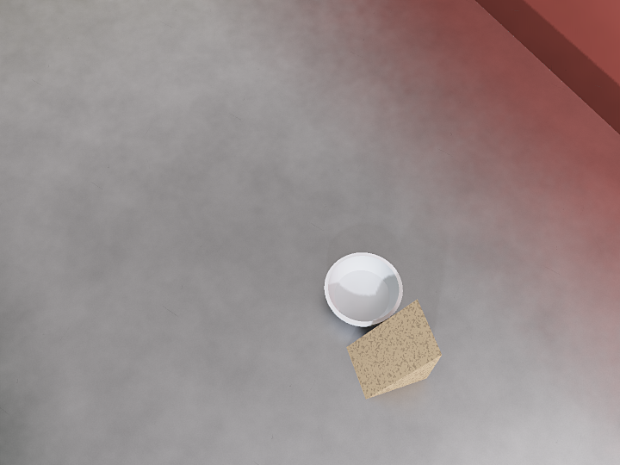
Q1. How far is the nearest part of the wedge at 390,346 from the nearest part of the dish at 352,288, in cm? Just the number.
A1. 0.6

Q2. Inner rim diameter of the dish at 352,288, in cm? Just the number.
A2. 7.2

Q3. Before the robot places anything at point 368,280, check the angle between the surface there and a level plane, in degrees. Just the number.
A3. 0

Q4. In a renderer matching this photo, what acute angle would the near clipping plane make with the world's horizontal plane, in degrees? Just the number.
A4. 28

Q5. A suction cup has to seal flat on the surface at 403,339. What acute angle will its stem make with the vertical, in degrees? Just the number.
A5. 51

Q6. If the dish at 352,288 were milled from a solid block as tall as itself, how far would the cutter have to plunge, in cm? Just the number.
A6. 2.1

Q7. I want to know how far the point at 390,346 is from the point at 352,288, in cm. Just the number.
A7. 8.9

